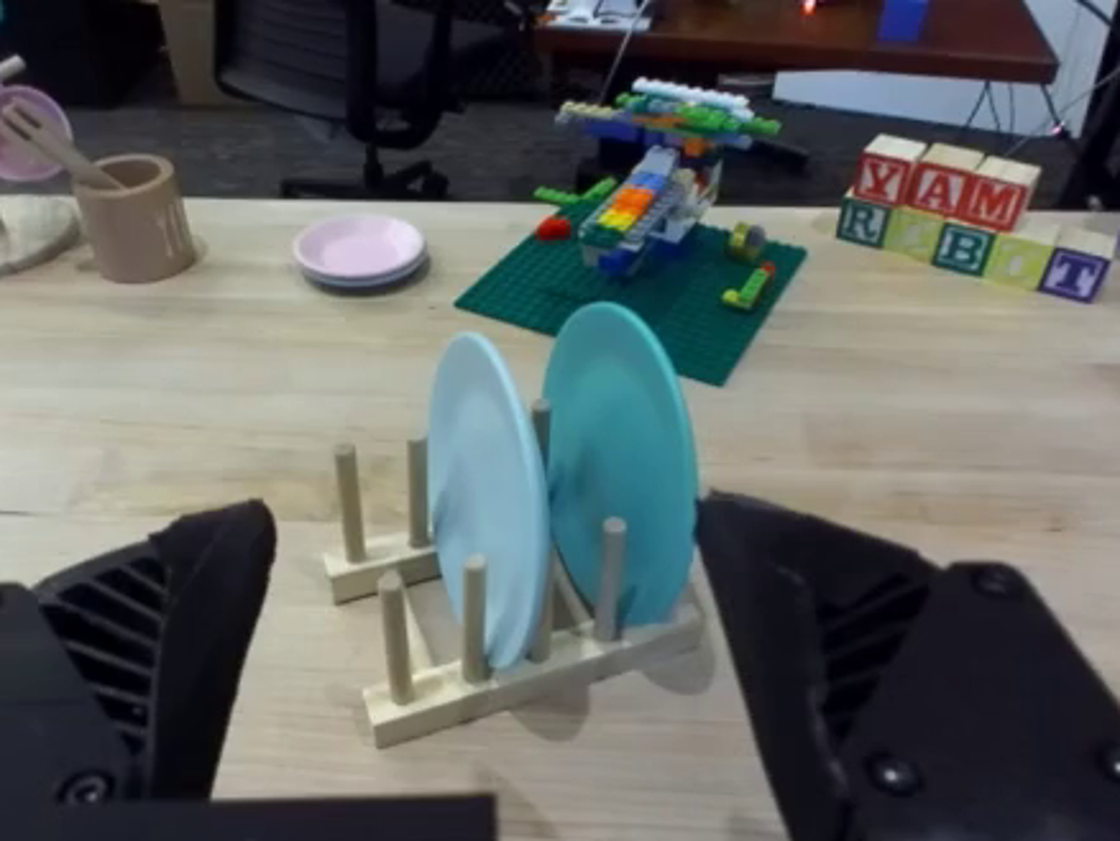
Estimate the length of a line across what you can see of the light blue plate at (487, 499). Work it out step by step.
True size ~ 10.8 cm
Edges: (488, 343), (488, 663)
Size in pixels = 663 - 343 = 320 px
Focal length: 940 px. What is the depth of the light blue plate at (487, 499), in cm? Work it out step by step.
Depth = focal length * true size / size in pixels = 940 * 10.8 / 320 = 31.7 cm
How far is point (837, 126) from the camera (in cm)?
300.5
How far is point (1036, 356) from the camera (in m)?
0.49
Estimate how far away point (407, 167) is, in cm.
253.4
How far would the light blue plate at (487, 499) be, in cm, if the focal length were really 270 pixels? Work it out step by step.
Depth = focal length * true size / size in pixels = 270 * 10.8 / 320 = 9.1 cm
